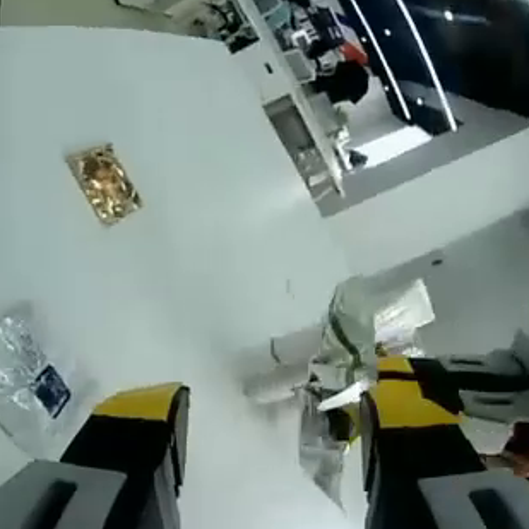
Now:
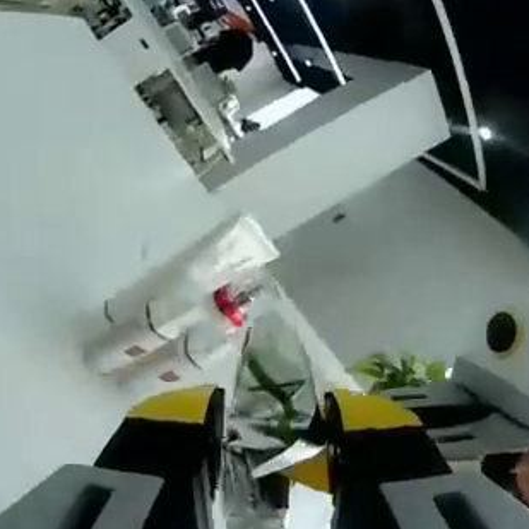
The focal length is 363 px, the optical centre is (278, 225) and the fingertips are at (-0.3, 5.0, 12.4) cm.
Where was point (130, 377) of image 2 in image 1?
[279, 412]
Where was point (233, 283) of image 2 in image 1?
[391, 338]
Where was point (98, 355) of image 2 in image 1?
[259, 390]
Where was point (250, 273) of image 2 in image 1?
[406, 331]
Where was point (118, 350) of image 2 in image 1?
[282, 387]
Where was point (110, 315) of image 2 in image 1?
[276, 355]
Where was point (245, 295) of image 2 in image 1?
[399, 349]
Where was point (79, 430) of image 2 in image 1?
[234, 460]
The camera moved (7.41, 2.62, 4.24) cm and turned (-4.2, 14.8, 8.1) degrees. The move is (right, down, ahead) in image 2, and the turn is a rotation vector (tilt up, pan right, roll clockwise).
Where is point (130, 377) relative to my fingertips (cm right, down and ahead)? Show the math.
In image 1: (279, 412)
Lens distortion: too large to triangulate
Estimated depth ≈ 28.7 cm
Right of the camera ≈ -13.3 cm
Down from the camera ≈ 13.7 cm
Offset = (right, down, depth) - fingertips = (-13.3, 13.7, 28.7) - (-0.3, 5.0, 12.4) = (-13.0, 8.7, 16.3) cm
Would the fingertips close on that exact spot? no
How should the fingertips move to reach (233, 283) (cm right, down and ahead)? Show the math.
In image 1: (391, 338)
Lens distortion: too large to triangulate
Estimated depth ≈ 30.3 cm
Right of the camera = (x - centre x) × depth / focal length = (233 - 278) × 30.3 / 363 = -3.8 cm
Down from the camera = (y - centre y) × depth / focal length = (283 - 225) × 30.3 / 363 = 4.8 cm
Offset = (right, down, depth) - fingertips = (-3.8, 4.8, 30.3) - (-0.3, 5.0, 12.4) = (-3.5, -0.2, 17.9) cm
Would the fingertips close on that exact spot? no
